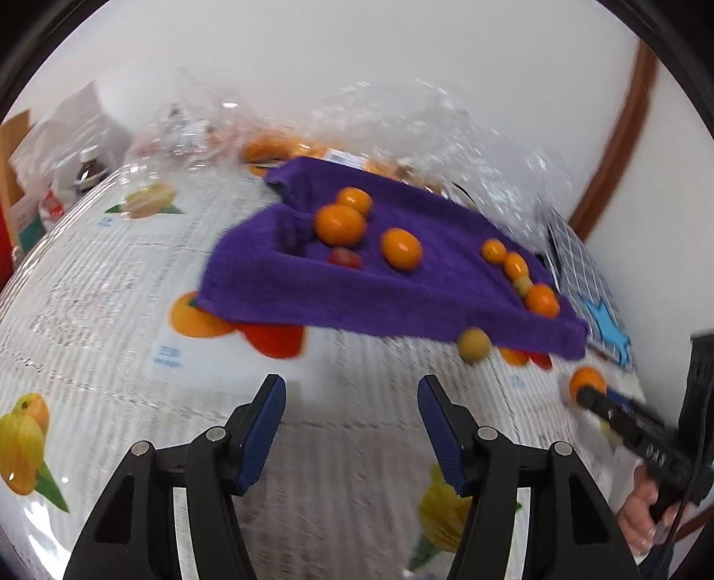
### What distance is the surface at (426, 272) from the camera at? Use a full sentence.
Along the camera's viewing axis, the surface at (426, 272) is 245 mm out.

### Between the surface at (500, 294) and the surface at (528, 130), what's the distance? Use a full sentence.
The real-world distance between the surface at (500, 294) and the surface at (528, 130) is approximately 444 mm.

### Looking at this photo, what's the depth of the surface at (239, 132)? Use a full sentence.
The depth of the surface at (239, 132) is 269 mm.

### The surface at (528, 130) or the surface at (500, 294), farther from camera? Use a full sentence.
Of the two, the surface at (528, 130) and the surface at (500, 294), the farther is the surface at (528, 130).

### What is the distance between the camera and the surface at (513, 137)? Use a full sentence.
Relative to the camera, the surface at (513, 137) sits at a depth of 418 mm.

